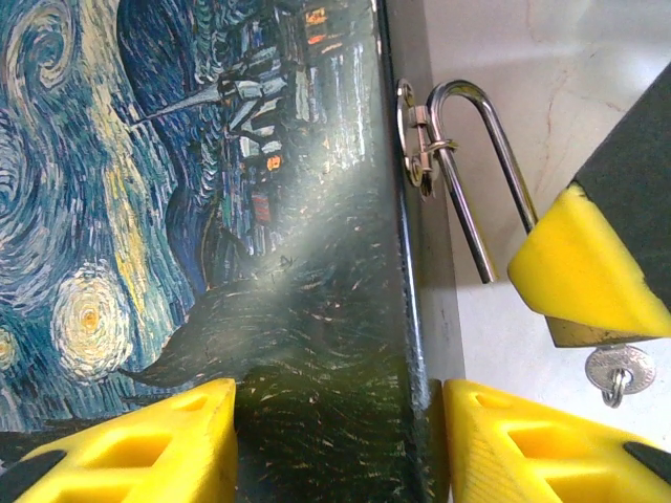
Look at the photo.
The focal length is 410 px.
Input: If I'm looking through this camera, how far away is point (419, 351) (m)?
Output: about 0.075 metres
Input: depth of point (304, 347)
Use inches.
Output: about 3.2 inches
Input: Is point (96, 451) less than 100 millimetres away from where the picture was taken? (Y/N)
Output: Y
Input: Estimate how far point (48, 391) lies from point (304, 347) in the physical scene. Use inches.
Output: about 3.1 inches
